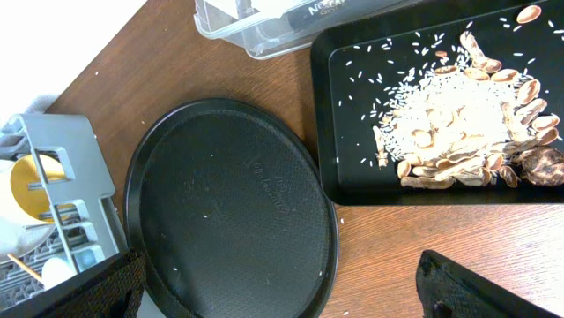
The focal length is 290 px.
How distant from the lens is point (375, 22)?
294mm

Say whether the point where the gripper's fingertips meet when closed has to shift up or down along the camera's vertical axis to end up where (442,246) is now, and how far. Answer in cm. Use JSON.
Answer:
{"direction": "down", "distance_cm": 5.9}

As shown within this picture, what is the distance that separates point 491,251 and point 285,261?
22.9cm

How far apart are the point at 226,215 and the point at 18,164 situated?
0.342 m

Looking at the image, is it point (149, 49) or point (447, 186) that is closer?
point (447, 186)

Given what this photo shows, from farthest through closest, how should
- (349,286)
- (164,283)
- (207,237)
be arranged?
(164,283) → (207,237) → (349,286)

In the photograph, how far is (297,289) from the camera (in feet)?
1.224

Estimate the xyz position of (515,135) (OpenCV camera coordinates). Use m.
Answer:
(0.223, -0.021, 0.268)

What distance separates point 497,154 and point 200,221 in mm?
384

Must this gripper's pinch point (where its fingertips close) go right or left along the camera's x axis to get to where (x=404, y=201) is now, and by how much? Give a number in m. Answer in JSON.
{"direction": "right", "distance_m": 0.130}

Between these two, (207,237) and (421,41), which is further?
(207,237)

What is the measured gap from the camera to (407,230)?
0.317 metres

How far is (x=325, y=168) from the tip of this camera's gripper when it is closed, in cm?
24.6

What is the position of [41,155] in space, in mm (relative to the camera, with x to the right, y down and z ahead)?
(-386, -4, 460)

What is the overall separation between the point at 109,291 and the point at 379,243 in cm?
30.8

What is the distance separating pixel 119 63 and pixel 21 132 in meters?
0.201

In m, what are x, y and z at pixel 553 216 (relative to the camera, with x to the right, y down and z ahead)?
(0.255, 0.054, 0.264)

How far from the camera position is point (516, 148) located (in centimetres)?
26.7

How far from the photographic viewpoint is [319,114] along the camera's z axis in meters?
0.329

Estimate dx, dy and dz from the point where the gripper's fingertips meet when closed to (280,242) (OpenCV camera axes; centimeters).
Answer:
(0.2, 7.7, 28.6)

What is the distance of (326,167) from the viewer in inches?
13.15

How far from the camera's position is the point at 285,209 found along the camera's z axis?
37.6cm

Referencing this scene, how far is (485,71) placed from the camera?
27.7 centimetres

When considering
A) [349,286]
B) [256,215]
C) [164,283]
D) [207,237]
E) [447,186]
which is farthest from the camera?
[164,283]

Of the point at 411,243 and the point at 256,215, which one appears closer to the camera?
the point at 411,243

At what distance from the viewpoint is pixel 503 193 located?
266 mm

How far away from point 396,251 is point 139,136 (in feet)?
1.418
